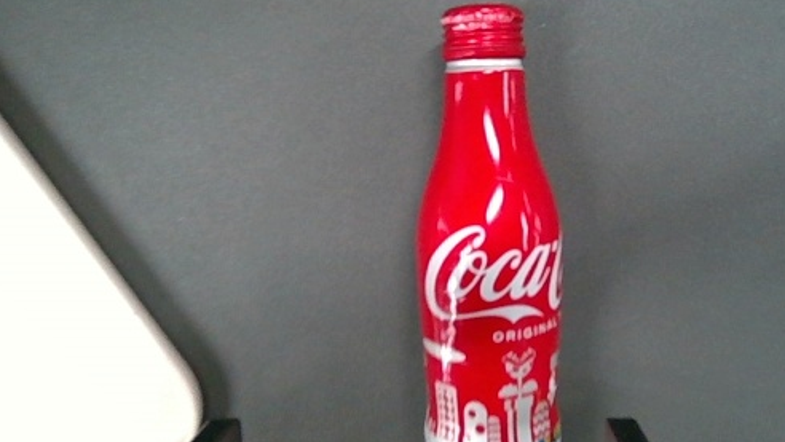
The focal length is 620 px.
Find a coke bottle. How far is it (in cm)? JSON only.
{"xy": [490, 299], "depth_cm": 19.7}
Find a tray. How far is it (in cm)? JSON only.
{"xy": [51, 363], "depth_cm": 25.8}
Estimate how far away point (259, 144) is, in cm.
24.1
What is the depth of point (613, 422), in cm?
13.7
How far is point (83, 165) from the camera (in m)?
0.244
